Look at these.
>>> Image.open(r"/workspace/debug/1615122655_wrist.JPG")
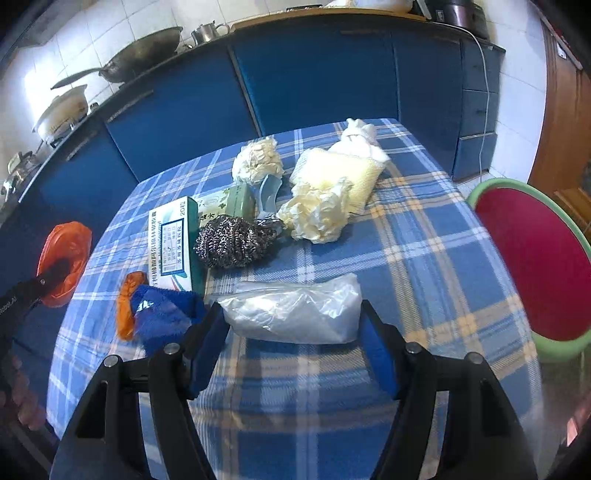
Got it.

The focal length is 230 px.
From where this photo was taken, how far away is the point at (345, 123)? roughly 34.0 cm
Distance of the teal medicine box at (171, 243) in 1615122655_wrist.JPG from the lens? roughly 17.6 cm
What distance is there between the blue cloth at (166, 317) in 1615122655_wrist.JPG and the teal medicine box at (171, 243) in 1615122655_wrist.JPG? roughly 7.1 cm
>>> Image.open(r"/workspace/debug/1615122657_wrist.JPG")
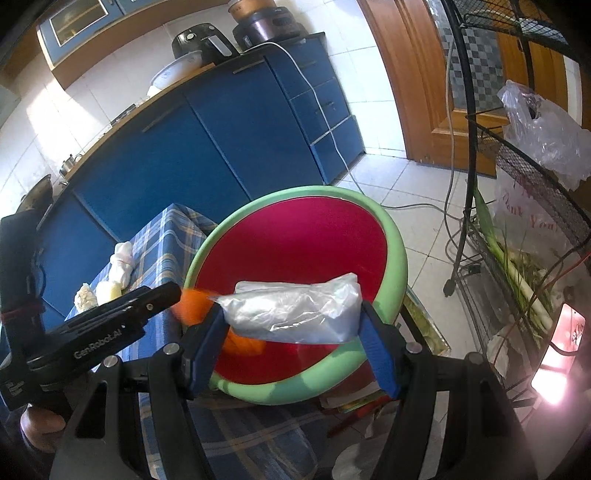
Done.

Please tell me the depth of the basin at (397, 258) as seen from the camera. roughly 14.9 cm
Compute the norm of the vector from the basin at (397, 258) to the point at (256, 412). roughly 20.9 cm
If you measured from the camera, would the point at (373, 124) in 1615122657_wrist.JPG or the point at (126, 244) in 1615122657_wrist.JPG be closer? the point at (126, 244) in 1615122657_wrist.JPG
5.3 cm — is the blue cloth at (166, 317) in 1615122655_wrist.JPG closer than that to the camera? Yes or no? no
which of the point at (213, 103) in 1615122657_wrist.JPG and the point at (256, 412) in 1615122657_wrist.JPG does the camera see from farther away the point at (213, 103) in 1615122657_wrist.JPG
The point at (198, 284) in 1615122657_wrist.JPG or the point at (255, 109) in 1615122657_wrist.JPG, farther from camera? the point at (255, 109) in 1615122657_wrist.JPG
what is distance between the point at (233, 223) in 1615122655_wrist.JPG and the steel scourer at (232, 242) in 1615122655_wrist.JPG roughly 1.5 cm
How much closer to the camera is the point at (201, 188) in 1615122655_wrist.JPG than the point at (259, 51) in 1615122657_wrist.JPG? 33.6 cm
